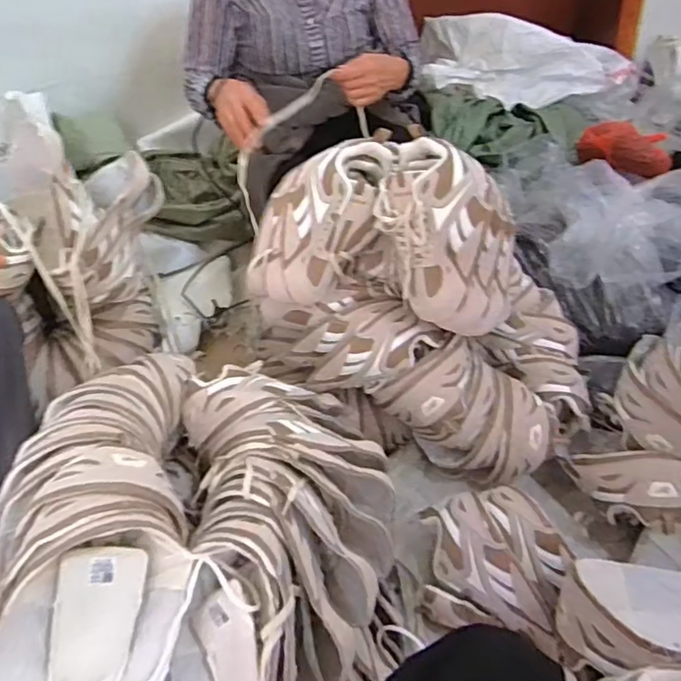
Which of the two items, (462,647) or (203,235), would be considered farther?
(203,235)

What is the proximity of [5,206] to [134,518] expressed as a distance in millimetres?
509

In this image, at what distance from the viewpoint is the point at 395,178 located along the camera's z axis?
0.78 meters

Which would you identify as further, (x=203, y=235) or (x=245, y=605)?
(x=203, y=235)

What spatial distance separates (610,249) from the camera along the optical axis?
104.5cm

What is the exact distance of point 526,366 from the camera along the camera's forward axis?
968 mm

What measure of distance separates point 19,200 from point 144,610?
0.62 metres

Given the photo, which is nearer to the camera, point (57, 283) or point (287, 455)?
point (287, 455)

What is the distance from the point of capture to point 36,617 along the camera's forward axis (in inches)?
24.86

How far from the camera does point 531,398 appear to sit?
3.036 feet

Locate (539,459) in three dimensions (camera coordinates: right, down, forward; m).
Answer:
(0.307, 0.176, 0.921)

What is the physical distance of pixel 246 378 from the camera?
2.702 ft

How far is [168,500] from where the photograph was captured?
2.266 ft

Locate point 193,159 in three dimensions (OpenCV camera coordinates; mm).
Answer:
(-399, -496, 1507)

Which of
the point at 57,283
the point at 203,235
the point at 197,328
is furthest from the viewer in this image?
the point at 203,235

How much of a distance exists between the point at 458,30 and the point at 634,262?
42.28 inches

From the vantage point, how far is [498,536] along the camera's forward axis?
2.578ft

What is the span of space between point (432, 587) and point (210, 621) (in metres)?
0.29

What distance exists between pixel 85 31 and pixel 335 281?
1.08 m

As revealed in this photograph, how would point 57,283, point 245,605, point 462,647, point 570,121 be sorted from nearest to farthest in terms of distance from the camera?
point 462,647 → point 245,605 → point 57,283 → point 570,121

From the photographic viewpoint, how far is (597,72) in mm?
1772

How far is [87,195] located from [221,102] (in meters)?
0.25

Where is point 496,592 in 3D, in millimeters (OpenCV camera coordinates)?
(199, 312, 787)
